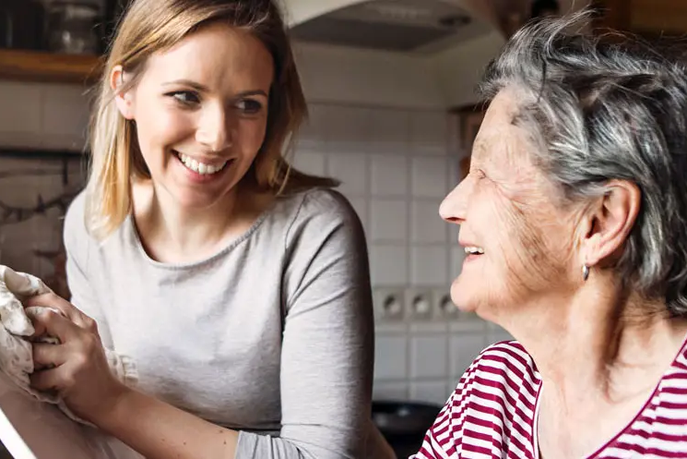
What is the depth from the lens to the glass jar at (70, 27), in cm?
136.8
